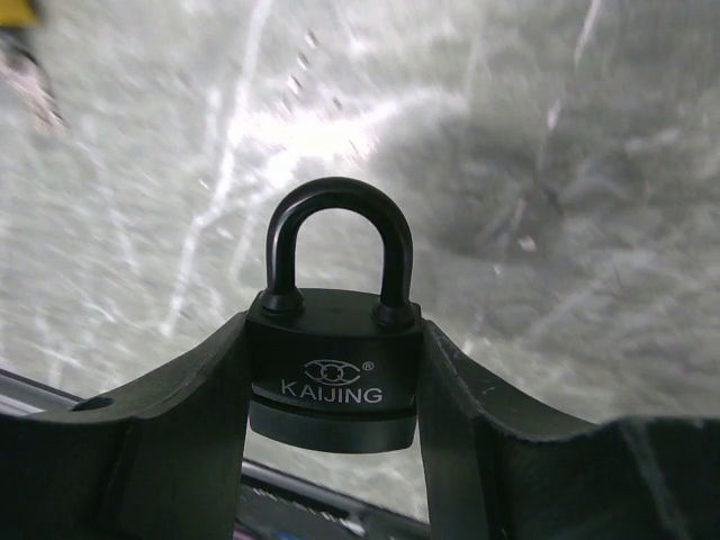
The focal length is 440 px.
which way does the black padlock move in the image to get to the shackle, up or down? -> up
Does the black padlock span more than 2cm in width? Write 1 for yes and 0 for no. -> 1
